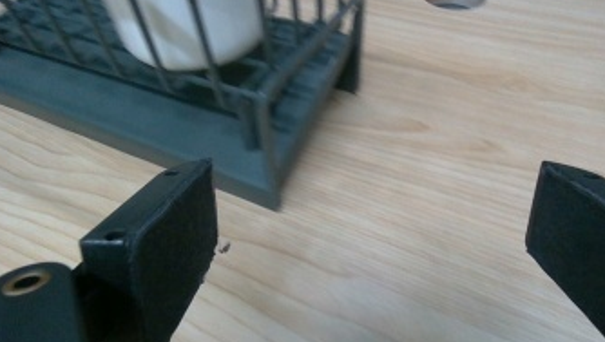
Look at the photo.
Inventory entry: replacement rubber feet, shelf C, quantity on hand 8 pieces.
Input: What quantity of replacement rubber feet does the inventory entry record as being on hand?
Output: 8 pieces
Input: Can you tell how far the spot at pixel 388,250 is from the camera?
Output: about 0.16 meters
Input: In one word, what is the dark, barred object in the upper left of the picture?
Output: Rack
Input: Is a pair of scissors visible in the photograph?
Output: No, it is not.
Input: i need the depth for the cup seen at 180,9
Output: about 0.14 meters
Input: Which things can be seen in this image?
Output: The image shows a dark rack holding a rounded white vessel, a light wooden surface, and two black gripper fingers.
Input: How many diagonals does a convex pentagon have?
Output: A convex pentagon has five diagonals.
